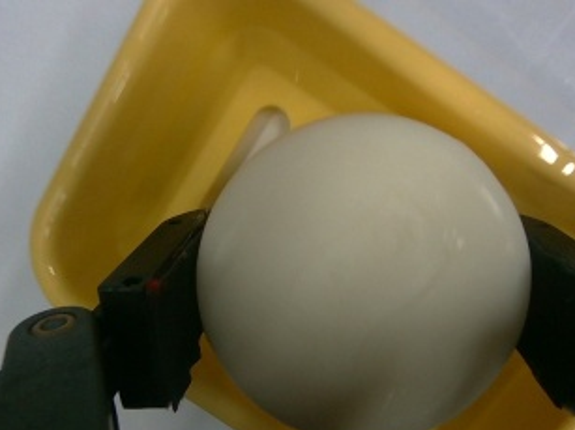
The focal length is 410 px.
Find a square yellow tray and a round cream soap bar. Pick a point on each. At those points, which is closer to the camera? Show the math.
Square yellow tray: pixel (221, 58), depth ≈ 10.8 cm
Round cream soap bar: pixel (362, 272), depth ≈ 6.9 cm
Depths: 6.9 < 10.8
Closer: round cream soap bar
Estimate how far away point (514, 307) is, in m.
0.07
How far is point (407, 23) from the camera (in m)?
0.11
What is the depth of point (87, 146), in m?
0.09
